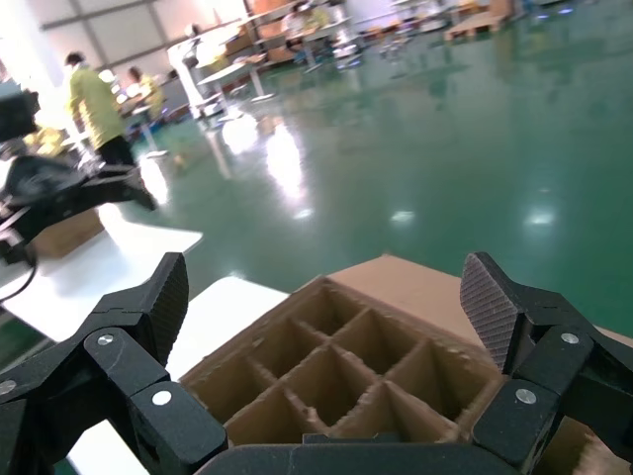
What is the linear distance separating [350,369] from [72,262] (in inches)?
63.09

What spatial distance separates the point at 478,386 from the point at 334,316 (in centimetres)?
24.0

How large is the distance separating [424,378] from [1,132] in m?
0.521

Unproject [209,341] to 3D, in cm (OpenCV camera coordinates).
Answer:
(-26.7, 25.9, 105.5)

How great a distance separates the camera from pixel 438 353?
19.79 inches

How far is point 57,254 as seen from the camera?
1.801 metres

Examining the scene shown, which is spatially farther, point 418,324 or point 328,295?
point 328,295

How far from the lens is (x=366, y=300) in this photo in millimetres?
589

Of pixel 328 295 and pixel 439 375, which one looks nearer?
pixel 439 375

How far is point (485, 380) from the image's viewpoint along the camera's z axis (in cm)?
45.7

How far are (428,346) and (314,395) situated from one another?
0.153 meters

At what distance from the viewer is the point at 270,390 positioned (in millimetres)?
494

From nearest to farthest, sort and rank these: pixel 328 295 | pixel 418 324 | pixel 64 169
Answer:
1. pixel 64 169
2. pixel 418 324
3. pixel 328 295

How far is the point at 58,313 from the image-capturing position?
1.339 meters

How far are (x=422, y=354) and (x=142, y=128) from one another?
23.466ft

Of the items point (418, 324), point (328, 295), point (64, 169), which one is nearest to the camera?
point (64, 169)

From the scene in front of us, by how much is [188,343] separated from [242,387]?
551 millimetres

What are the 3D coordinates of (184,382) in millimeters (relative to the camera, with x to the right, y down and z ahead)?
(-167, 183, 535)

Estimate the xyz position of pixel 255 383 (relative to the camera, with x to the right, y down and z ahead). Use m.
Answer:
(-0.084, 0.199, 0.583)

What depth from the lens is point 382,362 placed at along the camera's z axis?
1.972 feet

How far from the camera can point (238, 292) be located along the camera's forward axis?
1214 mm

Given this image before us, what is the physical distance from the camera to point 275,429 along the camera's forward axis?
19.90 inches
